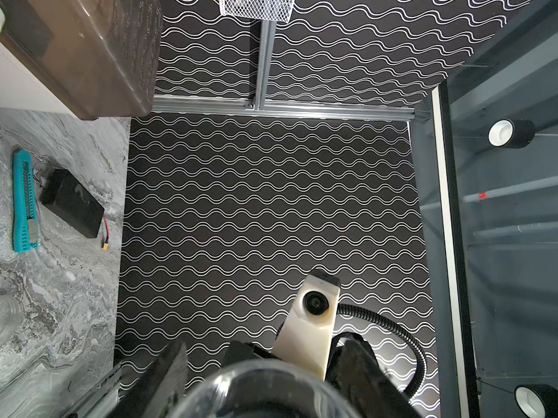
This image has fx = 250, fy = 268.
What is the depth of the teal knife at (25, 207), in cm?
35.6
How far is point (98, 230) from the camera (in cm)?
54.8
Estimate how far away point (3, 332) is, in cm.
35.8
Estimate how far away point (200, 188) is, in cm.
79.6
